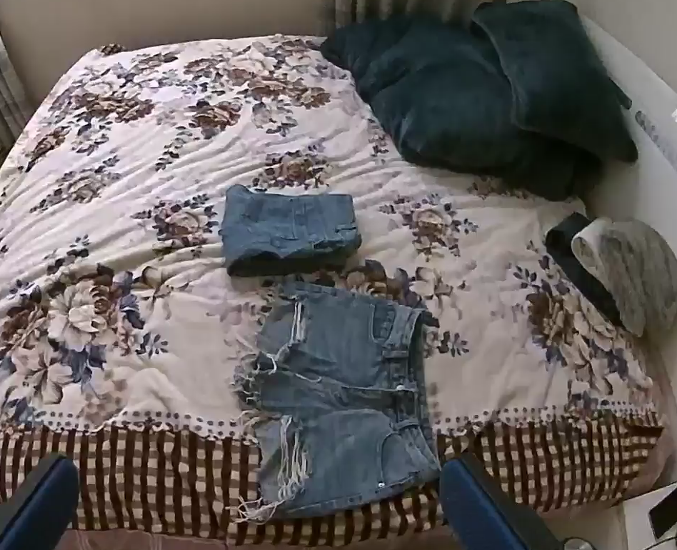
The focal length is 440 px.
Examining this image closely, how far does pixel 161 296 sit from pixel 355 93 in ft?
3.157

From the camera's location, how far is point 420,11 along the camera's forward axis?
1.743 meters

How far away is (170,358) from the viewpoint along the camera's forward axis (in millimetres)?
757

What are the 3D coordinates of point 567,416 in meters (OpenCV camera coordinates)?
(0.477, 0.262, 0.773)

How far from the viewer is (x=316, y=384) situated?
75.4cm

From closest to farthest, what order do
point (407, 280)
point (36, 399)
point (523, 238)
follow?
point (36, 399)
point (407, 280)
point (523, 238)

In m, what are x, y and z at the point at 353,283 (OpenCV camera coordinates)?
(0.032, 0.017, 0.918)

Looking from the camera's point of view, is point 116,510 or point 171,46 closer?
point 116,510

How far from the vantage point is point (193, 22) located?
1748mm

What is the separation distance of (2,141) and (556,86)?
2580 millimetres

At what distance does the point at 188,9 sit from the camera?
5.566 feet

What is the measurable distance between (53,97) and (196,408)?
4.855 ft

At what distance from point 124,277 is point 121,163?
42.7 centimetres

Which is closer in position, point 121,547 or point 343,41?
point 121,547

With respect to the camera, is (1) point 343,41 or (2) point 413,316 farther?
(1) point 343,41

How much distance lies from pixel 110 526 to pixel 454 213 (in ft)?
3.366

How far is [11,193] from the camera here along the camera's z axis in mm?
1036

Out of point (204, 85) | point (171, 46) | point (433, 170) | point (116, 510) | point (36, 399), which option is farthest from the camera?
point (171, 46)

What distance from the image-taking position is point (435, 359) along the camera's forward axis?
0.826m

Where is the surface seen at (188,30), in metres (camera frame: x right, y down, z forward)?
(-0.649, -1.195, 1.780)

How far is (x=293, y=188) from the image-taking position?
1.086 metres

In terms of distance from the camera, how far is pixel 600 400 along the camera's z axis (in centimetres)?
80.3

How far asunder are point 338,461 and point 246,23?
75.45 inches
